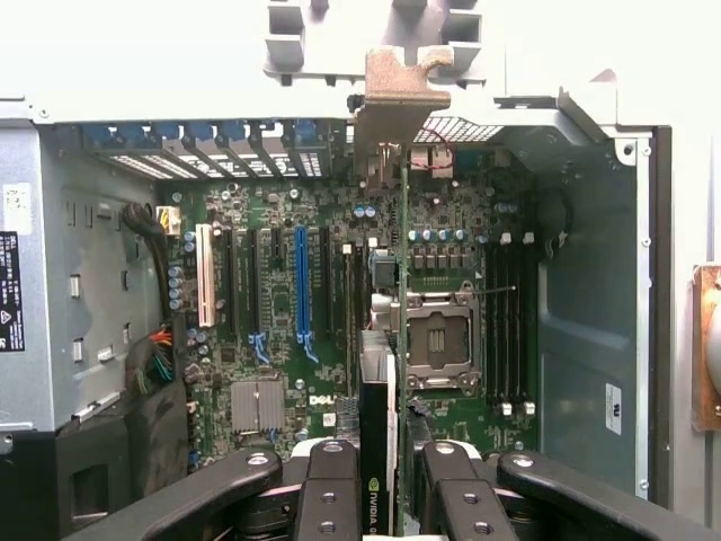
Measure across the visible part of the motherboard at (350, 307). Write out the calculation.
Physical size ≈ 31.2 cm
Endpoints: (174, 318), (534, 297)
Size in the image = √((534 - 174)² + (318 - 297)²) = 361 px
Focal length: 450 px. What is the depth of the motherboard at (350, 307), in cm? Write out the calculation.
Depth = focal length × physical size / size in the image = 450 × 31.2 / 361 = 38.9 cm
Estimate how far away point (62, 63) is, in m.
0.38
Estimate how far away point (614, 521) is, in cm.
7.9
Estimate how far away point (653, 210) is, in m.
0.24
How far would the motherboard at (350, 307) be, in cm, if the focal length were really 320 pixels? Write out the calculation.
Depth = focal length × physical size / size in the image = 320 × 31.2 / 361 = 27.7 cm
